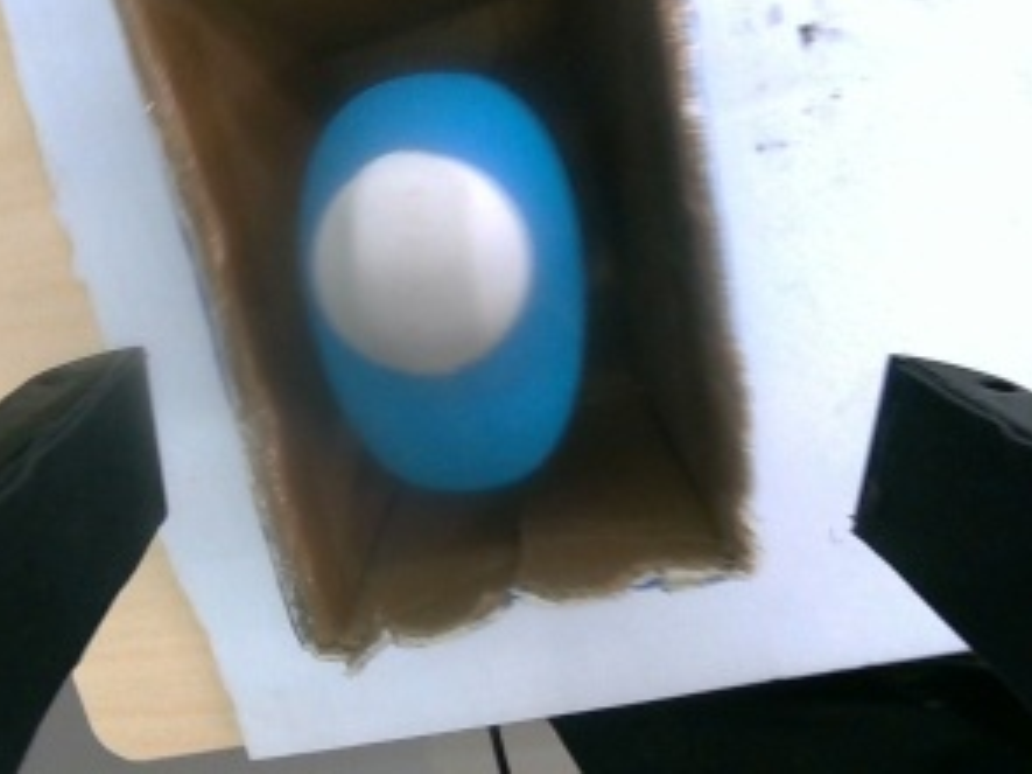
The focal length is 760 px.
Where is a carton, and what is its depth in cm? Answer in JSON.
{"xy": [278, 19], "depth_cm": 21.8}
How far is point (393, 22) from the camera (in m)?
0.266
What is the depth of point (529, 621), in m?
0.329
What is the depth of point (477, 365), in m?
0.121
